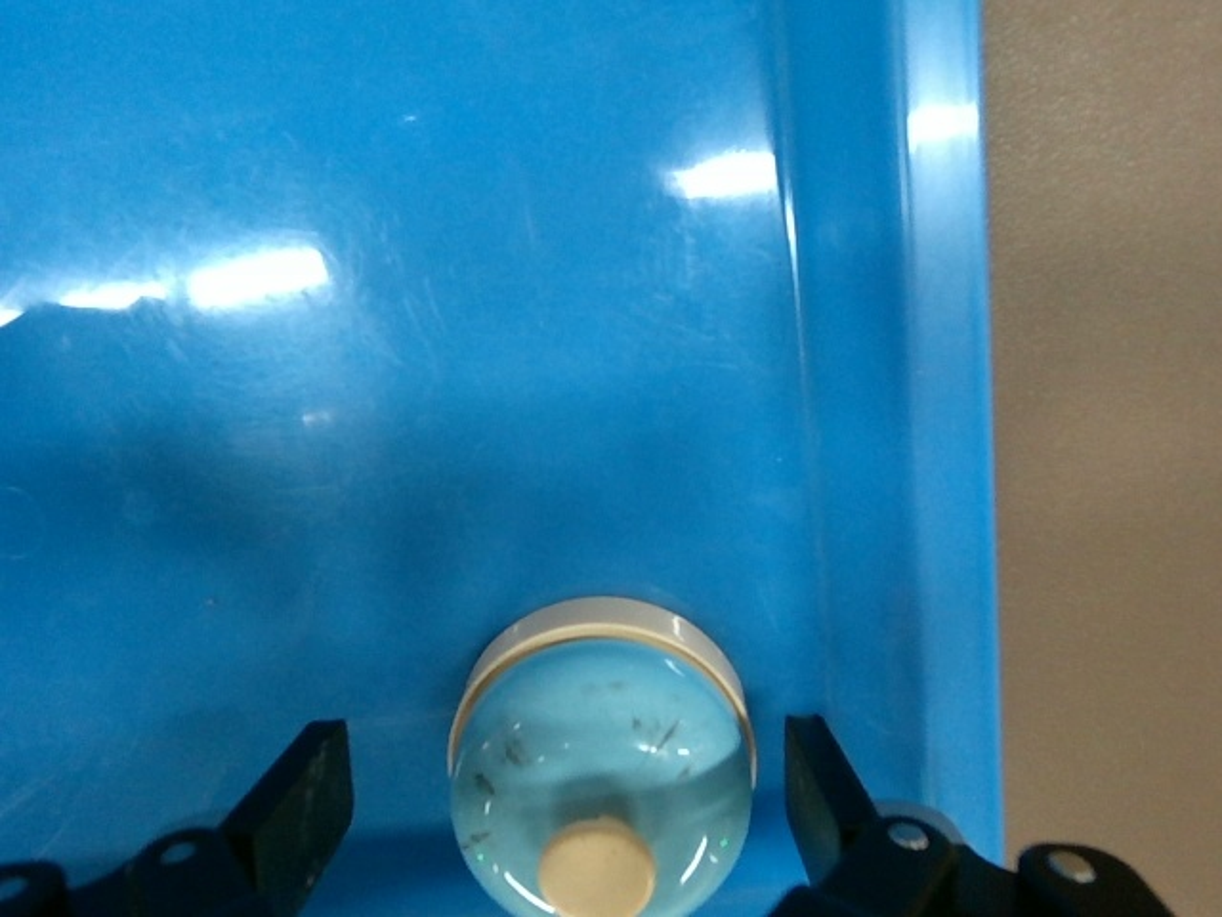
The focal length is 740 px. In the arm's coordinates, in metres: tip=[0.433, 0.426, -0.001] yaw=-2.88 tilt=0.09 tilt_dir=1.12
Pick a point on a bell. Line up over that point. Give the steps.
Bell: pixel (600, 755)
Going straight down, the gripper lands at: (566, 730)
Gap right in the image ≈ 0.010 m
Gap up in the image ≈ 0.015 m (measured parallel to the ground, though from here the point appears below the landing spot)
Image right, in the arm's axes = (cos(yaw), sin(yaw)) = (cos(-2.88), sin(-2.88)) = (-0.966, -0.259)
Image up, in the arm's axes = (-sin(yaw), cos(yaw)) = (0.259, -0.966)
Move = gap right · image right + gap up · image up = 0.010 · (-0.966, -0.259) + 0.015 · (0.259, -0.966) = (-0.006, -0.017) m
Target = tip + move = (0.433, 0.426) + (-0.006, -0.017) = (0.427, 0.409) m
Length of the move = √((-0.006)² + (-0.017)²) = 0.018 m
Already lined up (within 0.02 m)? 0.018 < 0.02, so yes
